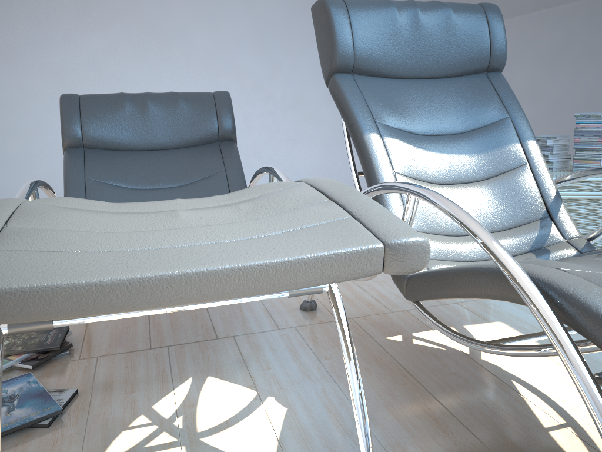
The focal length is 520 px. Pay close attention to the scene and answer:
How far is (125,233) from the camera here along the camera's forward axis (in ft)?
2.49

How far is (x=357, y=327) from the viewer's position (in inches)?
82.3

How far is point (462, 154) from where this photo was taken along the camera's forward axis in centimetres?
181

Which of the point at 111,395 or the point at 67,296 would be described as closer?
the point at 67,296

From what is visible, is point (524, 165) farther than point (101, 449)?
Yes

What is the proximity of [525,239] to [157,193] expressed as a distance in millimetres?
1337

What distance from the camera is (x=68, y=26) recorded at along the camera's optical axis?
368 cm

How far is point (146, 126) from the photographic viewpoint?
7.36 ft

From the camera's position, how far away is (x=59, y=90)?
147 inches

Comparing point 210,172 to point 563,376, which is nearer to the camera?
point 563,376

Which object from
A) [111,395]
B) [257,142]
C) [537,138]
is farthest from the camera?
[257,142]

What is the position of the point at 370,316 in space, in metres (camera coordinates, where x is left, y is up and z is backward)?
(-0.29, -0.38, -2.19)

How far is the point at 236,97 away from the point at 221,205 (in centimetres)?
329

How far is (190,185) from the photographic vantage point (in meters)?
2.07

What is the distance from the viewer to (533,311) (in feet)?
2.98

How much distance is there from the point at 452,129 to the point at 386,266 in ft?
4.32

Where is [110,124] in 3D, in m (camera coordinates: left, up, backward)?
(0.80, 0.43, -2.20)

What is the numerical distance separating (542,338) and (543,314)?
0.39 metres

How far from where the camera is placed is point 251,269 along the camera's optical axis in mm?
631

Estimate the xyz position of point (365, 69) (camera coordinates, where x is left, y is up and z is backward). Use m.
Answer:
(-0.23, 0.56, -1.87)

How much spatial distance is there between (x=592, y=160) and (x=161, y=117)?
6.75 feet

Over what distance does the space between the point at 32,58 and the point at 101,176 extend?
221 centimetres

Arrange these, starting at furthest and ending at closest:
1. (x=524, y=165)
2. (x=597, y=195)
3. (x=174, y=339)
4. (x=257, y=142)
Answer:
1. (x=257, y=142)
2. (x=597, y=195)
3. (x=174, y=339)
4. (x=524, y=165)
